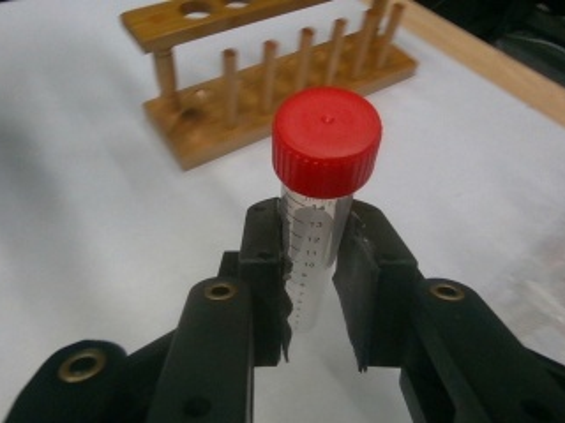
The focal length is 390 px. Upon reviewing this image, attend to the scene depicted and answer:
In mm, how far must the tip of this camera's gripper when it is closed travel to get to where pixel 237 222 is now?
144

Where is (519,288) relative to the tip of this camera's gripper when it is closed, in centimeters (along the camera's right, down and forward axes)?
(9.4, 2.6, 5.1)

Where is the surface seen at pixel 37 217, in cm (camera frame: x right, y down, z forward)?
(-15.5, 0.4, 23.9)

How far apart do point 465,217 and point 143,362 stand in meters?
0.258

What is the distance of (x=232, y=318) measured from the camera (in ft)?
0.207

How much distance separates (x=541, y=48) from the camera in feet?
5.321

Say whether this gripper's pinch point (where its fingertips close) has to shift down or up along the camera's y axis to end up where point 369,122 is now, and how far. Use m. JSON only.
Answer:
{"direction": "up", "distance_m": 0.020}

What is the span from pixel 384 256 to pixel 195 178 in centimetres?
21.5

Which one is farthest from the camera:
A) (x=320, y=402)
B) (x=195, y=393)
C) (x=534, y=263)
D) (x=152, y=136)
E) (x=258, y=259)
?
(x=152, y=136)

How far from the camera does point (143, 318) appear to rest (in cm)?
20.9

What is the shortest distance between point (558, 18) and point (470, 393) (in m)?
2.308

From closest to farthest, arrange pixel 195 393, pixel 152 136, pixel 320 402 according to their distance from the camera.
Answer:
pixel 195 393
pixel 320 402
pixel 152 136

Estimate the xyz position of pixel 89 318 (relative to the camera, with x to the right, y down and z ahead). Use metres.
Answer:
(-0.105, 0.058, 0.205)

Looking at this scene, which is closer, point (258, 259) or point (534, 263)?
point (258, 259)

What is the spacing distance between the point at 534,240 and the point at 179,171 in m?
0.251

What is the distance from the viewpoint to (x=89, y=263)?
0.736 feet

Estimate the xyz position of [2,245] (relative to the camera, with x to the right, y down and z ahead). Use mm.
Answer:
(-168, 21, 225)

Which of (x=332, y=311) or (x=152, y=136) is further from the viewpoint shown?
(x=152, y=136)

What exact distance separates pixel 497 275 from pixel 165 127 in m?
0.245

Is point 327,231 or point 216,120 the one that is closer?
point 327,231

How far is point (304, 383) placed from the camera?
198mm

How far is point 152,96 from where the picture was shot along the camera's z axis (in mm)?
318

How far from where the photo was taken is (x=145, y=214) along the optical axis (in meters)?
0.249

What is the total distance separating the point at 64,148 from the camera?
27.5 cm

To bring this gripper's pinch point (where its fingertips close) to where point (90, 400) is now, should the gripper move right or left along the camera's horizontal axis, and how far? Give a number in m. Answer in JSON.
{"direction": "left", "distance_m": 0.031}

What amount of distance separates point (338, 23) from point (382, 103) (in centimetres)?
9.1

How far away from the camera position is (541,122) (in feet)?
1.122
